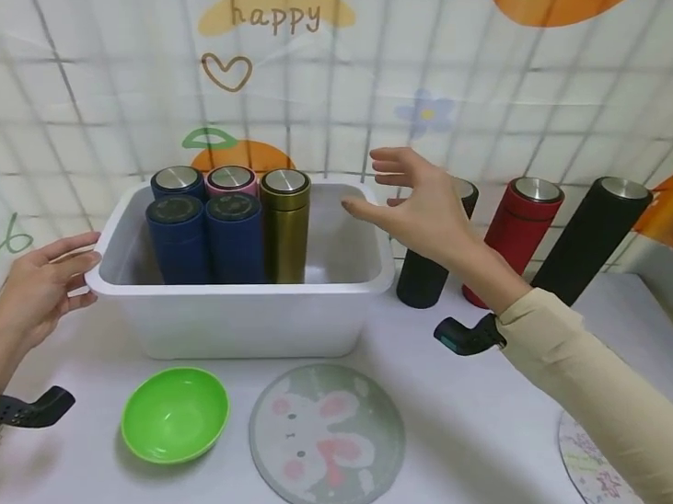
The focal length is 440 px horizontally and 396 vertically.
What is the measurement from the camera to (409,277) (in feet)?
2.24

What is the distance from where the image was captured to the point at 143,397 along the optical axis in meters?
0.47

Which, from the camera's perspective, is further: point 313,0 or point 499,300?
point 313,0

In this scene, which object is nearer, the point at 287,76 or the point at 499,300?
the point at 499,300

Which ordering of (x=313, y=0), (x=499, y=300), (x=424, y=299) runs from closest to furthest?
(x=499, y=300)
(x=313, y=0)
(x=424, y=299)

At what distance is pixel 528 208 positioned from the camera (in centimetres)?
56.4

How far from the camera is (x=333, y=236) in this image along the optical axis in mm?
664

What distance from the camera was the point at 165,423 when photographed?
1.524 ft

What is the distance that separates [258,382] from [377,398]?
5.81 inches

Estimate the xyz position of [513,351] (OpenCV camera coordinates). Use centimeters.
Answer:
(14.2, 8.9, 38.2)

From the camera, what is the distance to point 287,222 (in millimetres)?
571

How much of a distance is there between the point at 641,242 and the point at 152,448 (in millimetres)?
740

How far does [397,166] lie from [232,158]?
0.24 meters

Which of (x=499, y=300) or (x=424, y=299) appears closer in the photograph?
(x=499, y=300)

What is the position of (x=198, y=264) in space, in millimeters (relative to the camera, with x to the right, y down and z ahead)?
(-170, 17, 535)

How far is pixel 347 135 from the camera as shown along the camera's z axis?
0.56 metres

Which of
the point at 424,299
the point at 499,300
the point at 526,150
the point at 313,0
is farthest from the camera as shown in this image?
the point at 424,299

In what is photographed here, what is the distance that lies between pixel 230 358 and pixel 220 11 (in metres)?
0.45

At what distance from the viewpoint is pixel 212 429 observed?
47.7cm

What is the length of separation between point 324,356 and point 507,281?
0.970 ft

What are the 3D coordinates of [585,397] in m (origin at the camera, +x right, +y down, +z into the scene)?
(0.182, 0.118, 0.354)

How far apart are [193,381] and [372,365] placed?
0.746 feet

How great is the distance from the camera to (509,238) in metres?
0.60
